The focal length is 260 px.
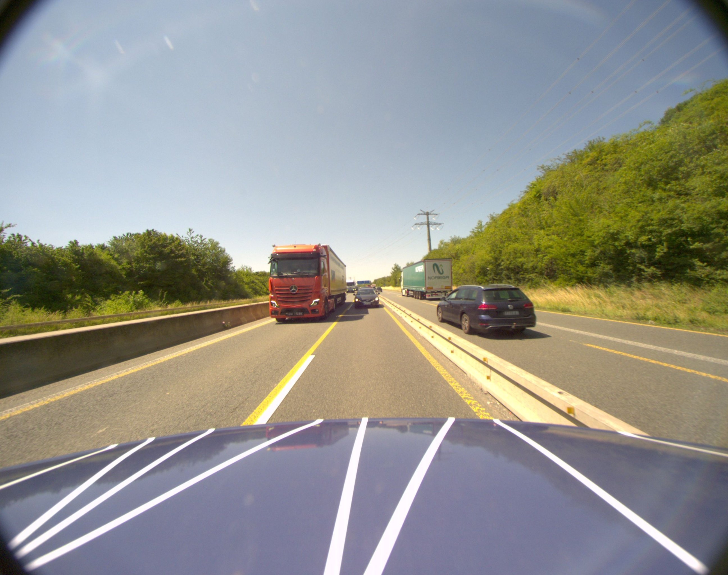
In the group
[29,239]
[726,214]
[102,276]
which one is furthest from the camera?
[102,276]

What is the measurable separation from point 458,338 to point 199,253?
57.2 metres

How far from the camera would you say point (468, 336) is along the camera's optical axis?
26.5 feet

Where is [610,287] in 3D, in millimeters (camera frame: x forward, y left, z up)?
(13273, -12703, 153)

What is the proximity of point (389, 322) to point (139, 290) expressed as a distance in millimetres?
40449

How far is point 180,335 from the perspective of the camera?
27.7 ft

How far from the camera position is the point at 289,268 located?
13591 millimetres

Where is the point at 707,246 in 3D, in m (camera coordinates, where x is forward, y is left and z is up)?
(9.63, -12.89, 1.64)

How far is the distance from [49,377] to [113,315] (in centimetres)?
2645

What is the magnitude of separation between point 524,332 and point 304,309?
8.81m

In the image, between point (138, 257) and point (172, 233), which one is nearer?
point (138, 257)

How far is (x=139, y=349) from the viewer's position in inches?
270

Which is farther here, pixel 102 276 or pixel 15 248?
pixel 102 276

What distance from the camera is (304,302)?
37.8 feet

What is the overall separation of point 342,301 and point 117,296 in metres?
27.7

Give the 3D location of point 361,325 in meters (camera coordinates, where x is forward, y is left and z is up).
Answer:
(10.90, 0.17, -1.51)

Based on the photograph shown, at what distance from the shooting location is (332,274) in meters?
15.5

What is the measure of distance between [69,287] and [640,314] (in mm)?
42983

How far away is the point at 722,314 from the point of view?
8030mm

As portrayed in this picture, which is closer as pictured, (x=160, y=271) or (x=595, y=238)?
(x=595, y=238)

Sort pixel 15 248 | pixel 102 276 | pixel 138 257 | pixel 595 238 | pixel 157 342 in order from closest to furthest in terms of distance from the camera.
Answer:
1. pixel 157 342
2. pixel 595 238
3. pixel 15 248
4. pixel 102 276
5. pixel 138 257

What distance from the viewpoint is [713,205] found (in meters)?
9.19

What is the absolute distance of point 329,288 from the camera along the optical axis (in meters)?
14.2
